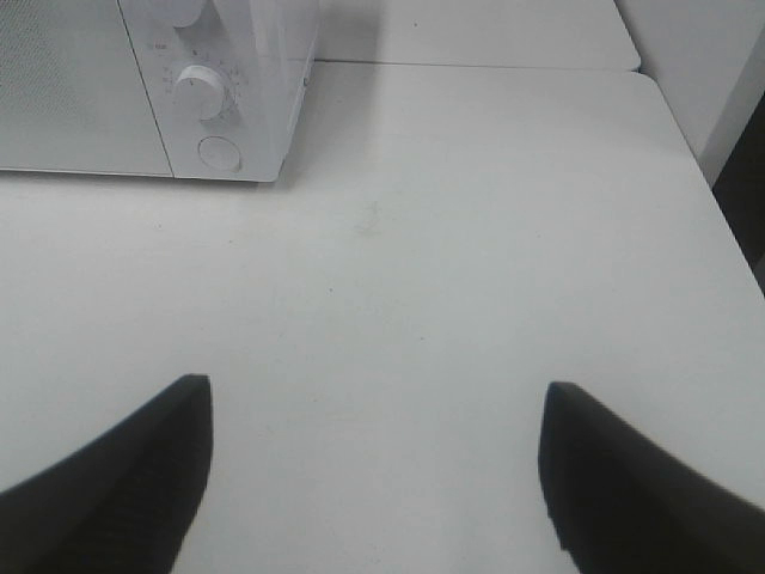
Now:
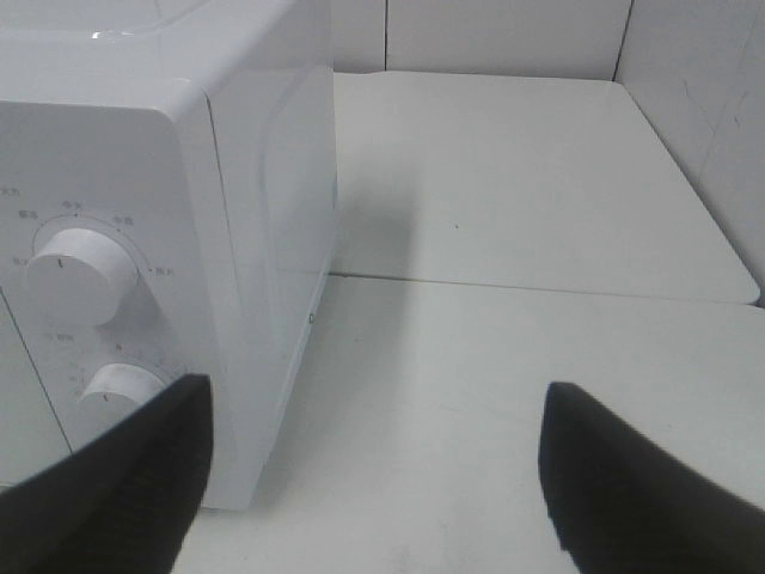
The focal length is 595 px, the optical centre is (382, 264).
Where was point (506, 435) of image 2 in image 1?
[444, 149]
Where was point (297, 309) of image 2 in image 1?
[296, 66]
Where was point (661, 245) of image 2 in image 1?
[574, 33]
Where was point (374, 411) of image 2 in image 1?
[354, 139]
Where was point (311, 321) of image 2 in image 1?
[305, 87]
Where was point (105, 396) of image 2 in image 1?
[191, 81]
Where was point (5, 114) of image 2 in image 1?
out of view
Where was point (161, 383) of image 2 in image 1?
[221, 79]
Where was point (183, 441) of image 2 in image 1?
on the gripper
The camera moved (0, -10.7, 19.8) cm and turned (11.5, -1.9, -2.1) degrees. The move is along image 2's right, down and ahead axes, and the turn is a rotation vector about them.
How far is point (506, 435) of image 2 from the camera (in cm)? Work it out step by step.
In image 1: (444, 149)
Lens distortion: small
Without the rotation = (444, 149) rotated by (-11.5, 1.9, 2.1) degrees = (465, 272)
Parallax in y = 272 - 435 = -163 px
Pixels from centre = 272 - 264 = 8 px
Depth = (focal length * move down - pixels from centre * move ahead) / parallax = (595 * (-10.7) - 8 * 19.8) / (-163) = (-6366.5 - 158.4) / (-163) = -6524.9 / (-163) = 40.0 cm
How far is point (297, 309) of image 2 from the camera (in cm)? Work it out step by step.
In image 1: (296, 66)
Lens distortion: small
Without the rotation = (296, 66) rotated by (-11.5, 1.9, 2.1) degrees = (324, 190)
Parallax in y = 190 - 309 = -119 px
Pixels from centre = 190 - 264 = -74 px
Depth = (focal length * move down - pixels from centre * move ahead) / parallax = (595 * (-10.7) - (-74) * 19.8) / (-119) = (-6366.5 - (-1465.2)) / (-119) = -4901.3 / (-119) = 41.2 cm
